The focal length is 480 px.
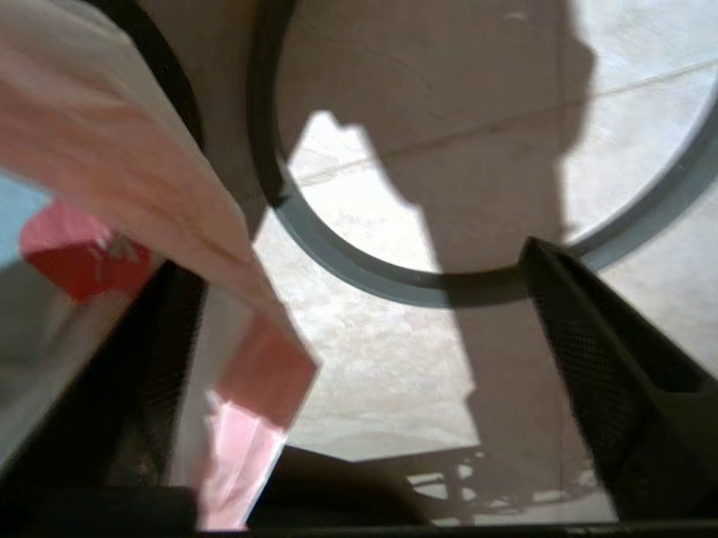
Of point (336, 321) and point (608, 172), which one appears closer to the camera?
point (608, 172)

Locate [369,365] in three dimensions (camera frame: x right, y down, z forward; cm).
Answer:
(0.8, 8.0, 40.4)

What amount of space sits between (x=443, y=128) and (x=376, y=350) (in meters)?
0.19

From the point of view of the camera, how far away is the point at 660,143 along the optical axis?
0.28m

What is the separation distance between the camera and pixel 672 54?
0.24 m

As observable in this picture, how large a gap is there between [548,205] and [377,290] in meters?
0.12

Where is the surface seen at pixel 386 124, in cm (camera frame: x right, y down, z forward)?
(1.4, -7.8, 26.2)

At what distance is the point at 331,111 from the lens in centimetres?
25.5

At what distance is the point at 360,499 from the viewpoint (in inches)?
21.17

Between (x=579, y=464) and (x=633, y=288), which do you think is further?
(x=579, y=464)

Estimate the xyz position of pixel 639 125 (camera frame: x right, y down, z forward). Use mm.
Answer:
(152, -78, 270)

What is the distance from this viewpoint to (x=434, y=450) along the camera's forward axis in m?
0.51

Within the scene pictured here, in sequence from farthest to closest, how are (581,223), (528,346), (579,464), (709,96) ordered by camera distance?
(579,464) > (528,346) > (581,223) > (709,96)

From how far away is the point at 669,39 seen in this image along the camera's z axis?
0.24 m

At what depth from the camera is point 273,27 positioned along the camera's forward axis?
0.22 meters

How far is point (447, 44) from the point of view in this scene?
23.5 centimetres

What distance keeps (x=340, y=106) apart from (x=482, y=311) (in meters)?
0.19

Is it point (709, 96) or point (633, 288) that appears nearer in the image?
point (709, 96)

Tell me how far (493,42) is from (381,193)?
0.10 meters

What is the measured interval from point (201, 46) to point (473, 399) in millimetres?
361

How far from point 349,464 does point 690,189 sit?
398 millimetres

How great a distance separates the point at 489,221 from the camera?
1.014ft

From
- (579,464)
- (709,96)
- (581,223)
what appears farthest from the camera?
(579,464)
